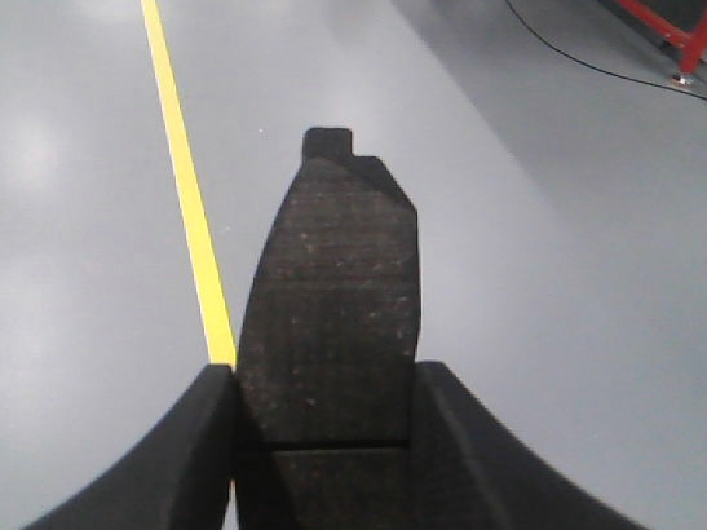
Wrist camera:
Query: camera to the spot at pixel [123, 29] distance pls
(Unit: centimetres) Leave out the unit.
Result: 227.1
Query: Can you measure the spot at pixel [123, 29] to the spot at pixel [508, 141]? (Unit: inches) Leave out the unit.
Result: 56.2
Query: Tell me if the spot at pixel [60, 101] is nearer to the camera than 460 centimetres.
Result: yes
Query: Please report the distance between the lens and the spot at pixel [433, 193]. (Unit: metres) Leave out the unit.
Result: 1.810
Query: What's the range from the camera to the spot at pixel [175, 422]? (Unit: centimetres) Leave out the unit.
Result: 10.3
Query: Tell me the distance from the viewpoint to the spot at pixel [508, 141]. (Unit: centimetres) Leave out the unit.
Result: 203.9
